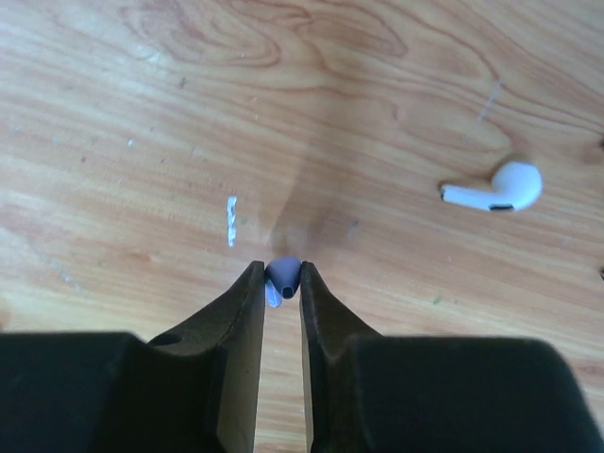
### Compared with point x=141, y=262, is point x=250, y=99 farther from the camera?
nope

### Of point x=253, y=236 and point x=204, y=112, which lies nearer to the camera? Tell me briefly.
Point x=204, y=112 is in front.

### farther from camera: point x=260, y=113 than point x=92, y=313?
nope

### Work out how far point x=511, y=136 is from the camera's viewpoint. Tell me briefly.
Approximately 12.6 cm.

### Kindly provide the distance between point x=141, y=262 and point x=511, y=136. Tell me briefly.
Straight line: 15.9 cm.

